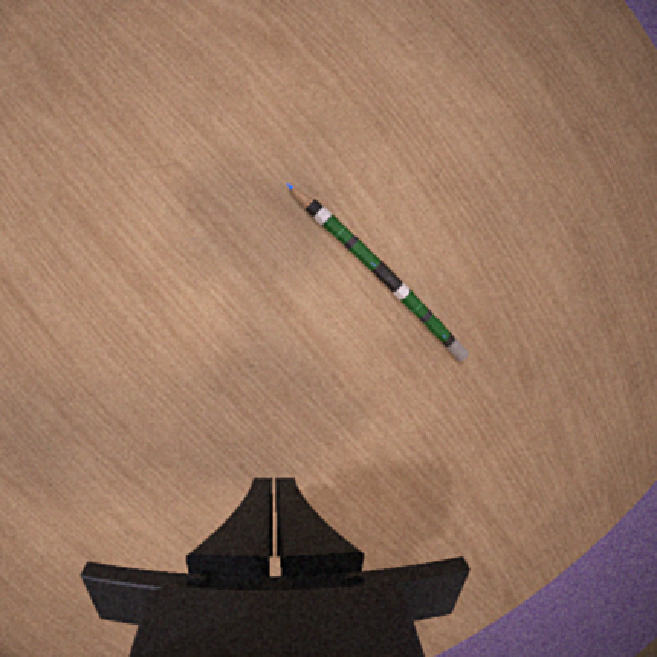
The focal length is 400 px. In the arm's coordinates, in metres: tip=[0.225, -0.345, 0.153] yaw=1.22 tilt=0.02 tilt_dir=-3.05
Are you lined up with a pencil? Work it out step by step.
Pencil: at (381, 272)
Going straight down, the gripper lands at: (274, 406)
Gap right in the image: about 0.049 m
Gap up in the image: about 0.068 m
Image right, in the arm's axes = (cos(yaw), sin(yaw)) = (cos(1.22), sin(1.22)) = (0.344, 0.939)
Image up, in the arm's axes = (-sin(yaw), cos(yaw)) = (-0.939, 0.344)
Move = gap right * image right + gap up * image up = 0.049 * (0.344, 0.939) + 0.068 * (-0.939, 0.344) = (-0.047, 0.069) m
Target = tip + move = (0.225, -0.345) + (-0.047, 0.069) = (0.178, -0.276) m
Length of the move = sqrt((-0.047)^2 + 0.069^2) = 0.083 m
Lined up (within 0.02 m)? 0.083 >= 0.02, so no
